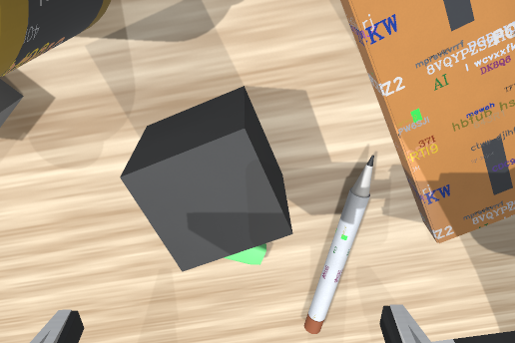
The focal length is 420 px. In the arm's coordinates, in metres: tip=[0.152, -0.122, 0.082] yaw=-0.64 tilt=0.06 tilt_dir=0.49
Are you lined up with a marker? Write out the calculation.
Marker: at (339, 249)
Going straight down, the gripper lands at: (234, 210)
Offset right in the image: about 0.064 m
Offset up in the image: about -0.064 m
Image right, in the arm's axes = (cos(yaw), sin(yaw)) = (cos(-0.64), sin(-0.64)) = (0.802, -0.597)
Image up, in the arm's axes = (-sin(yaw), cos(yaw)) = (0.597, 0.802)
Move = offset right * image right + offset up * image up = 0.064 * (0.802, -0.597) + (-0.064) * (0.597, 0.802) = (0.013, -0.090) m
Goal = tip + move = (0.152, -0.122) + (0.013, -0.090) = (0.165, -0.212) m
Distance to move = sqrt(0.013^2 + (-0.090)^2) = 0.091 m
Lined up (within 0.02 m)? 0.091 >= 0.02, so no
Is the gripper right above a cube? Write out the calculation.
Cube: at (210, 181)
Going straight down, the gripper lands at: (234, 210)
Offset right in the image: about -0.010 m
Offset up in the image: about 0.015 m
Image right, in the arm's axes = (cos(yaw), sin(yaw)) = (cos(-0.64), sin(-0.64)) = (0.802, -0.597)
Image up, in the arm's axes = (-sin(yaw), cos(yaw)) = (0.597, 0.802)
Move = offset right * image right + offset up * image up = -0.010 * (0.802, -0.597) + 0.015 * (0.597, 0.802) = (0.001, 0.018) m
Goal = tip + move = (0.152, -0.122) + (0.001, 0.018) = (0.153, -0.104) m
Distance to move = sqrt(0.001^2 + 0.018^2) = 0.018 m
Lined up (within 0.02 m)? 0.018 < 0.02, so yes
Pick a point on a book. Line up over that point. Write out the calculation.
Book: at (473, 103)
Going straight down, the gripper lands at: (234, 210)
Offset right in the image: about 0.120 m
Offset up in the image: about 0.035 m
Image right, in the arm's axes = (cos(yaw), sin(yaw)) = (cos(-0.64), sin(-0.64)) = (0.802, -0.597)
Image up, in the arm's axes = (-sin(yaw), cos(yaw)) = (0.597, 0.802)
Move = offset right * image right + offset up * image up = 0.120 * (0.802, -0.597) + 0.035 * (0.597, 0.802) = (0.117, -0.044) m
Goal = tip + move = (0.152, -0.122) + (0.117, -0.044) = (0.269, -0.166) m
Distance to move = sqrt(0.117^2 + (-0.044)^2) = 0.125 m
Lined up before the move (within 0.02 m)? 0.125 >= 0.02, so no
